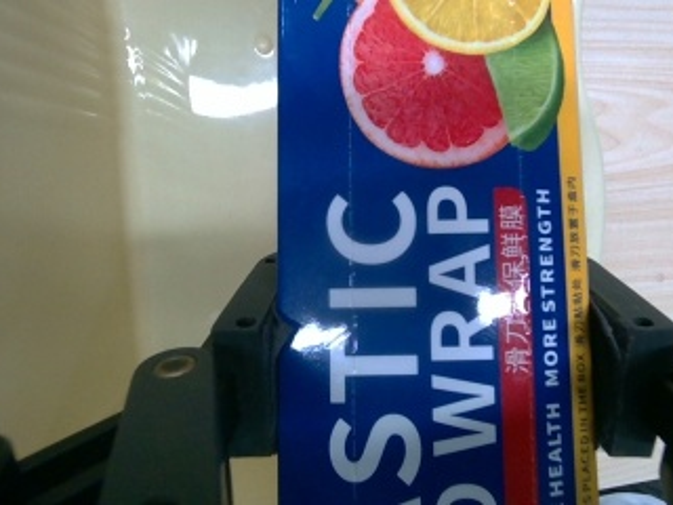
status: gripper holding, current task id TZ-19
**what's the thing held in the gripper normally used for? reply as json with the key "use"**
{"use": "storing and dispensing plastic wrap for covering food"}

**The plastic wrap box at 425,261 is how far from the camera?**
~77 mm

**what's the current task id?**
the current task id is TZ-19.

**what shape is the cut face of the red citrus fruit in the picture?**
it's round.

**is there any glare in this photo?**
yes, bright shiny reflections

**The surface at 177,243 and the surface at 581,457: which is further from the camera?**
The surface at 177,243

